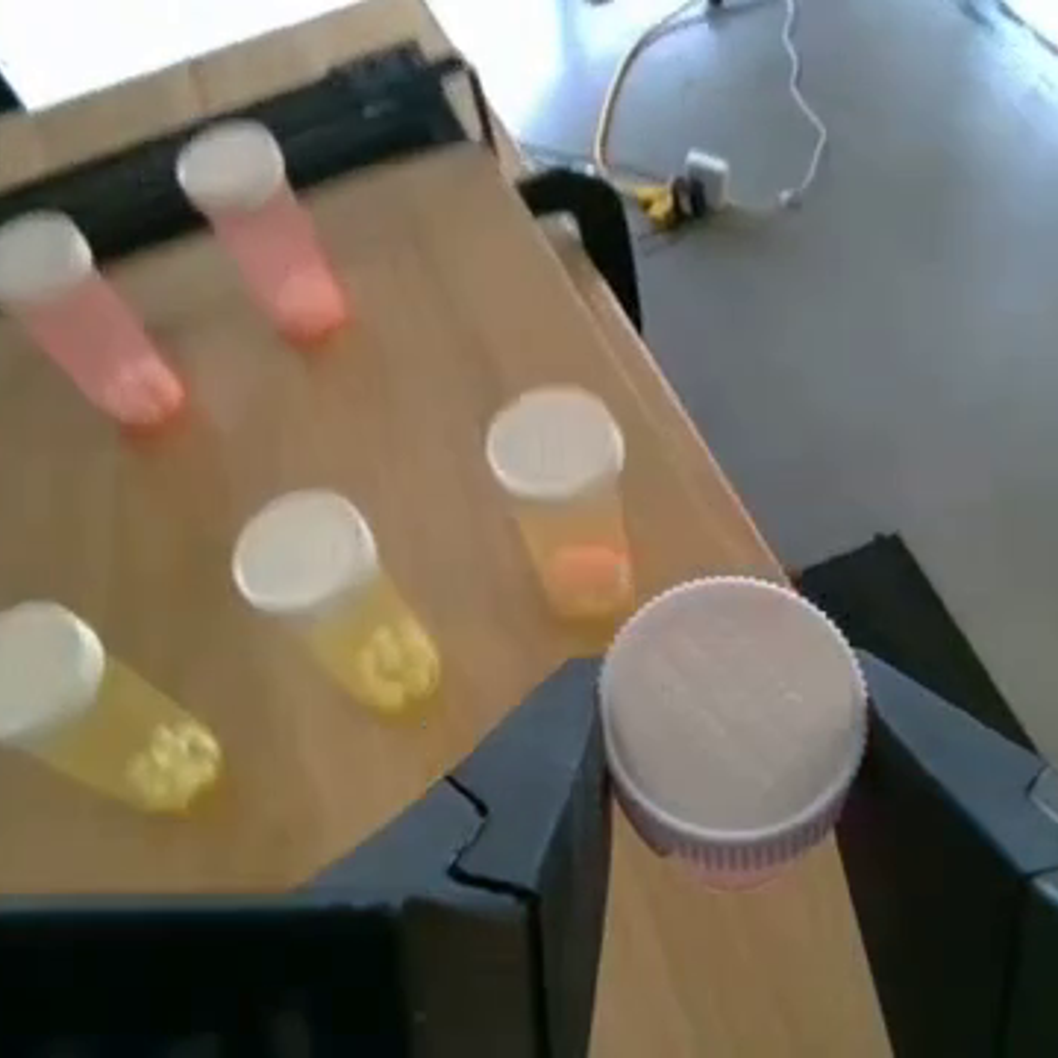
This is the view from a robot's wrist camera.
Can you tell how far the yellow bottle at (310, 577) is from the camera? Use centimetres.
Maybe 18.3 cm.
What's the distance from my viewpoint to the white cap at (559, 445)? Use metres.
Close to 0.193 m.
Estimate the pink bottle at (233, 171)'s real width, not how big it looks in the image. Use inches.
Around 1.0 in, I'd say.
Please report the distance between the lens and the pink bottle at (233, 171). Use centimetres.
About 24.9 cm from the camera.
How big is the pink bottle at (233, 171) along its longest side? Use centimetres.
6.4 cm, roughly.
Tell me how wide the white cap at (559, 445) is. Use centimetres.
It's about 2.7 cm across.
